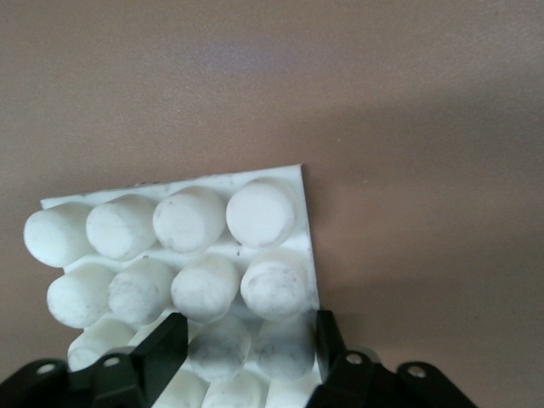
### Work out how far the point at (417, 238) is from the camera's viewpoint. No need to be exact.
about 14 centimeters

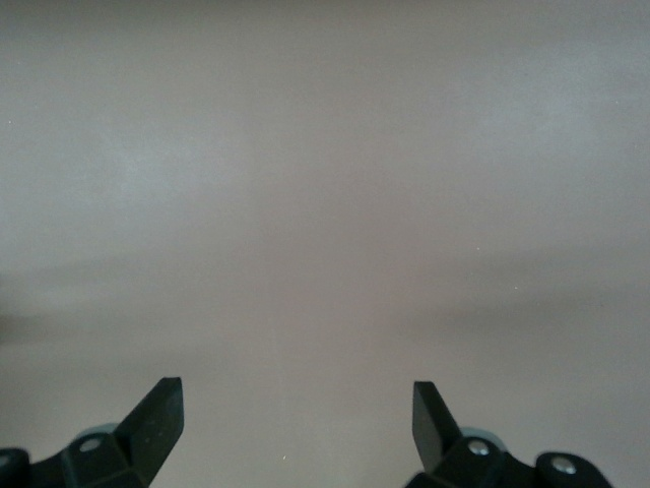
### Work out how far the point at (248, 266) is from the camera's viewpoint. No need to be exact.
about 56 centimeters

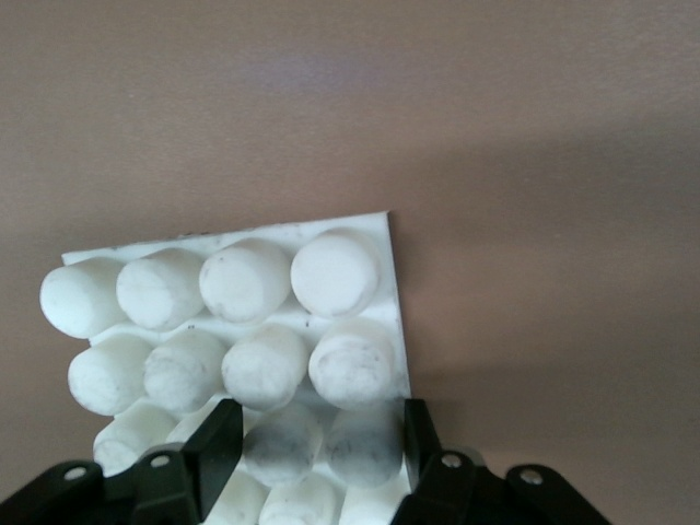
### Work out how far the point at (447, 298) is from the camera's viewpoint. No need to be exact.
about 15 centimeters

